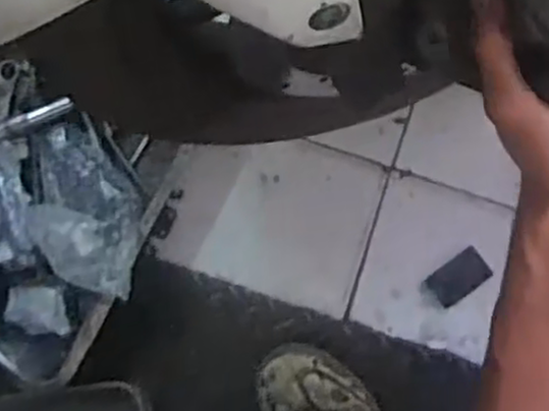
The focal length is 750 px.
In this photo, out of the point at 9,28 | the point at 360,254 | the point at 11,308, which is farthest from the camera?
the point at 11,308

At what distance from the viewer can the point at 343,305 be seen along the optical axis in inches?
29.05

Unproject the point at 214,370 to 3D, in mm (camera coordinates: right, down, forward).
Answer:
(-55, 163, 792)

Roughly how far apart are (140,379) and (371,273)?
0.812 feet

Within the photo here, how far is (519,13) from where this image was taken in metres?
0.338

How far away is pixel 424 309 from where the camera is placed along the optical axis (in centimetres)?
72.5

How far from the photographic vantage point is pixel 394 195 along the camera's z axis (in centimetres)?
71.5

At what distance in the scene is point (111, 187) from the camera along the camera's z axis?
28.92 inches

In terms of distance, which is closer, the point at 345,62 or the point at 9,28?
the point at 9,28

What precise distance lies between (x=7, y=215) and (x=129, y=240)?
14.8cm

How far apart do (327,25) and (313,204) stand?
38.5cm

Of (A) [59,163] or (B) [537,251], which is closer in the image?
(B) [537,251]

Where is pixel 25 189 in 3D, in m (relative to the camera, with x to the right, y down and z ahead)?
(-0.237, -0.019, 0.789)

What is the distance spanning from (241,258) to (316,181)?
0.109m

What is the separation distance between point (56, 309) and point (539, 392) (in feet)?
1.748

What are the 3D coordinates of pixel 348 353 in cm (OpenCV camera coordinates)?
(7.5, 14.4, 75.1)

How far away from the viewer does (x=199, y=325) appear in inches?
30.98

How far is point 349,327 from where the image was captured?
0.740 m

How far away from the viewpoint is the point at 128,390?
781 mm

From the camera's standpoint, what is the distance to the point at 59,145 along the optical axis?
746mm

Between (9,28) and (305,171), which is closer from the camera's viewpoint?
(9,28)

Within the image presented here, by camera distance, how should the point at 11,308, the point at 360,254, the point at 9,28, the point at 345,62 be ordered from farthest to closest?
the point at 11,308
the point at 360,254
the point at 345,62
the point at 9,28

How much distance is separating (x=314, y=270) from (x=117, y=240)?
18.2cm
